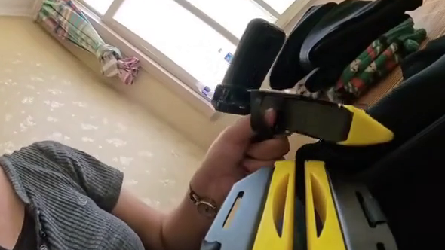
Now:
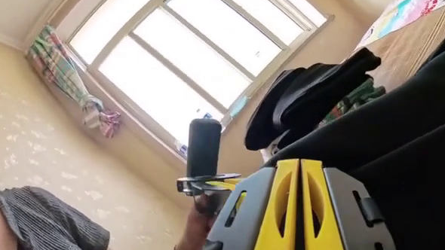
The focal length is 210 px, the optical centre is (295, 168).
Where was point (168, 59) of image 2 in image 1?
[186, 0]
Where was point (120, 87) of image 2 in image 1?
[137, 33]
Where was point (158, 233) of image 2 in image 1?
[180, 176]
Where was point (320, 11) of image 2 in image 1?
out of view
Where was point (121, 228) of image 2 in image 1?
[144, 173]
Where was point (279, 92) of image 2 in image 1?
[307, 28]
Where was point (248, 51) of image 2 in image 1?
out of view
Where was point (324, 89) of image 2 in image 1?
[358, 25]
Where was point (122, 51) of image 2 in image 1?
out of view
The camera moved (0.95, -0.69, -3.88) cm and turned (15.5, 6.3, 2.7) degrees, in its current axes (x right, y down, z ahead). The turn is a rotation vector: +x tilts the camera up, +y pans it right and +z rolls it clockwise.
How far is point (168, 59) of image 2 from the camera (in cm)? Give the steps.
Same point in image 1: (186, 0)
Lens distortion: too large to triangulate
Depth by eye ~ 182.1 cm
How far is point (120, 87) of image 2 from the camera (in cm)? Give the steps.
Same point in image 1: (137, 33)
Lens distortion: too large to triangulate
Depth by eye ~ 167.4 cm
